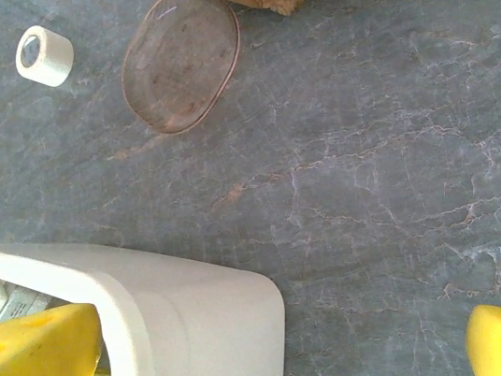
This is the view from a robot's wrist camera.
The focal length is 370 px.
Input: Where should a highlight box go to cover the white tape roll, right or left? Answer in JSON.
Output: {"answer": "left"}
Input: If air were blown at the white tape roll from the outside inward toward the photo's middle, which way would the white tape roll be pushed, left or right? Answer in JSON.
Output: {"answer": "right"}
